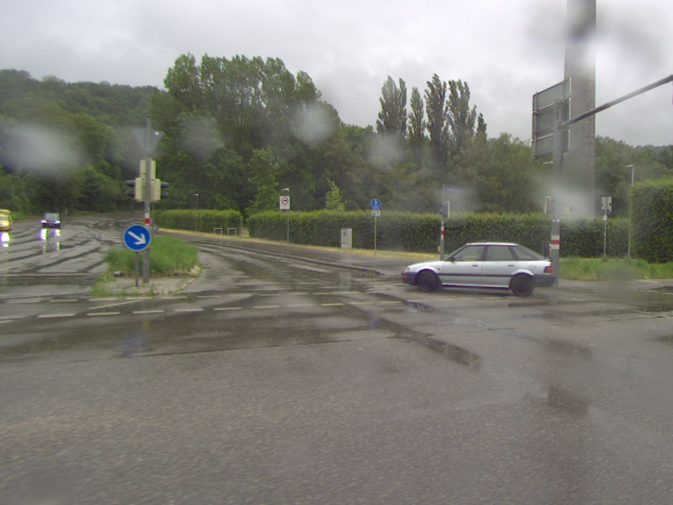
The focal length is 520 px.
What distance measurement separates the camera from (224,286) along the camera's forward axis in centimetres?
1351

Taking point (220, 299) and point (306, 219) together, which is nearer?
point (220, 299)

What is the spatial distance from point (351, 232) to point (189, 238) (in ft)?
84.5

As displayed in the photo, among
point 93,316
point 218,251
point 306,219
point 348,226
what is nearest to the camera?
point 93,316

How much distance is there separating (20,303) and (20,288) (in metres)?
2.50

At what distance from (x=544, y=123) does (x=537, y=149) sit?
101 centimetres

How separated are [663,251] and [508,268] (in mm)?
15245

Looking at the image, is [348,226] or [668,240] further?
[348,226]

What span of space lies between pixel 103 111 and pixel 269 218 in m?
36.9

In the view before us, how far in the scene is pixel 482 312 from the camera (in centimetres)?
1333

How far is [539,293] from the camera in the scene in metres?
12.9

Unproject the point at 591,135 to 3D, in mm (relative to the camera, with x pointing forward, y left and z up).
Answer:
(70293, -36650, 16087)

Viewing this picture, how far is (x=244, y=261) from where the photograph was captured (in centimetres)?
1360

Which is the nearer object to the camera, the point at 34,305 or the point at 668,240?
the point at 34,305

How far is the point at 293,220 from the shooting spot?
4509cm

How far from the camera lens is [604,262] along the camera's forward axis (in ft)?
65.9

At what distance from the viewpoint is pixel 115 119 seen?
1263 cm

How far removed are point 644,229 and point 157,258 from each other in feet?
71.5

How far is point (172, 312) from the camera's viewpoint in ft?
43.2

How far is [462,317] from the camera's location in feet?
44.5

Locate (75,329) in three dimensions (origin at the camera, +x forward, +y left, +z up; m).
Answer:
(12.46, 5.77, -1.64)

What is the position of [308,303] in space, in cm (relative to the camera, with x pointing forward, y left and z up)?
(1056, 53, -98)

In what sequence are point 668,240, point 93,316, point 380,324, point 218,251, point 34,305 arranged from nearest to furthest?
point 34,305
point 93,316
point 218,251
point 668,240
point 380,324
